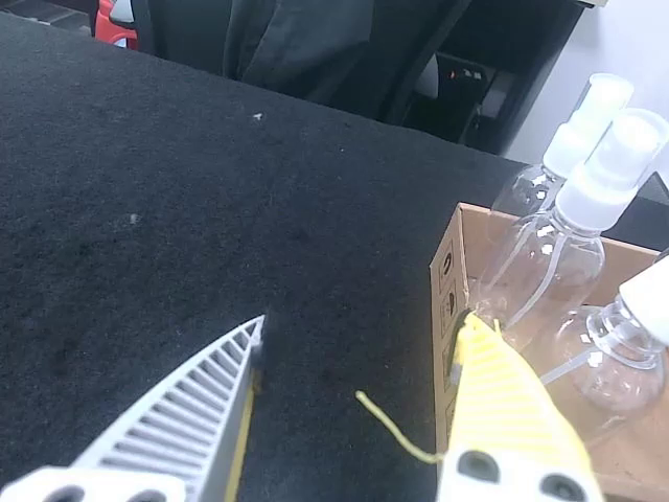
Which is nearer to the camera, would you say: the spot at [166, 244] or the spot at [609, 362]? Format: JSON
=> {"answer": "spot at [609, 362]"}
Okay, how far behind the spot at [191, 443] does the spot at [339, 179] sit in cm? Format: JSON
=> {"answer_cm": 28.2}
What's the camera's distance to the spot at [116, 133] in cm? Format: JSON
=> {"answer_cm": 36.1}
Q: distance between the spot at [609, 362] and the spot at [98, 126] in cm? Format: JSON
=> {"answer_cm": 36.0}
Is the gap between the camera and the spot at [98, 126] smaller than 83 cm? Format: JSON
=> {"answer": true}
